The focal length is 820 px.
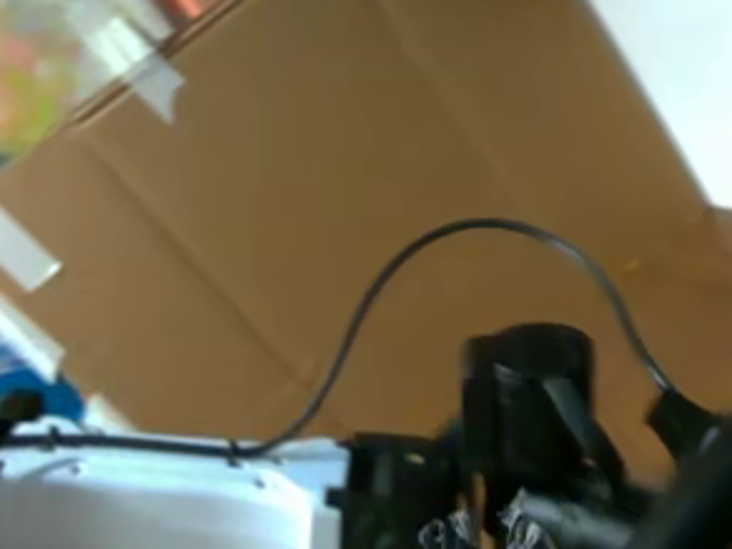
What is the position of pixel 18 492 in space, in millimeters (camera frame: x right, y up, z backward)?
(-166, -106, -412)

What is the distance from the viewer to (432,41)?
1029 mm

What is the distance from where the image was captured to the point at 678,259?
106.6 centimetres

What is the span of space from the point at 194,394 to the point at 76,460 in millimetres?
648

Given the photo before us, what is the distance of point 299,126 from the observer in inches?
40.48

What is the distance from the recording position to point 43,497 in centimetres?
41.4

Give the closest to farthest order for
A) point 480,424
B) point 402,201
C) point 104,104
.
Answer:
point 480,424 < point 104,104 < point 402,201

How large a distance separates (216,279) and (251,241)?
6.4 cm

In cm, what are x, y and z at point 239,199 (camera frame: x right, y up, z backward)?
(-15.1, 9.2, -103.5)

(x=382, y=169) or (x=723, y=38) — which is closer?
(x=723, y=38)

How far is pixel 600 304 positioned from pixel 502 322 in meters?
0.139

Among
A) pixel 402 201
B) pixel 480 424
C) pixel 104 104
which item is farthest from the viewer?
pixel 402 201

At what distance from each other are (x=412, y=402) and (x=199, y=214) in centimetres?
37.4

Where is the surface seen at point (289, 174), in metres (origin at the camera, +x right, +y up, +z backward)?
(-0.091, 0.124, -1.038)

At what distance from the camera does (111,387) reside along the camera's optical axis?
105.9 cm

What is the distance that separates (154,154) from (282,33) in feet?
0.687

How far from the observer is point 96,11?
98.6 cm

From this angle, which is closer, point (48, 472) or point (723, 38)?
point (48, 472)

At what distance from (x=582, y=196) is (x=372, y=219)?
0.292 metres

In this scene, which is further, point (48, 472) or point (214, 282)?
point (214, 282)

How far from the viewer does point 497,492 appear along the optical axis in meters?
0.404

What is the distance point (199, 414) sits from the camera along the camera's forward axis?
108.1 cm

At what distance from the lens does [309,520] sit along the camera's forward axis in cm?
40.9
